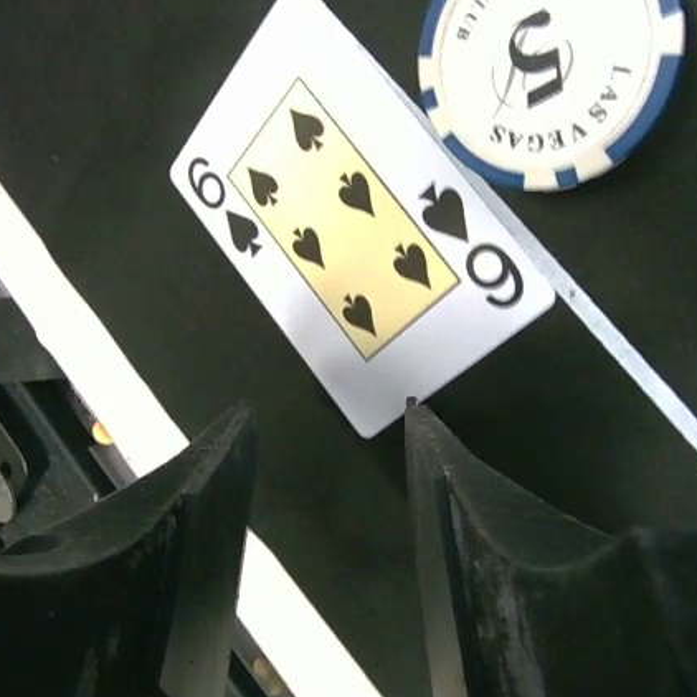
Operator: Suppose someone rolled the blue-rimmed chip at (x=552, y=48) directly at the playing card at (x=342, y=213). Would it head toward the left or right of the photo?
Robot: Left.
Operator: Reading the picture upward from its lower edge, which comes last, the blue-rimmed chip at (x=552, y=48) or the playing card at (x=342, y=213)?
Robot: The blue-rimmed chip.
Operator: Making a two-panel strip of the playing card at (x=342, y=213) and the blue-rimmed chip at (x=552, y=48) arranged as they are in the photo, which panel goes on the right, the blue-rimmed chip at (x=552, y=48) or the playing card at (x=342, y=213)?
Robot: The blue-rimmed chip.
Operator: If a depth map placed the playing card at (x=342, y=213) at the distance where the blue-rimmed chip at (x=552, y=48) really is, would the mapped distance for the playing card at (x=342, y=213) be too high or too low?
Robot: Too low.
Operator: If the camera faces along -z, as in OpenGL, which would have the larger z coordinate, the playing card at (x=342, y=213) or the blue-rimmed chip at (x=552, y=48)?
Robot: The blue-rimmed chip.
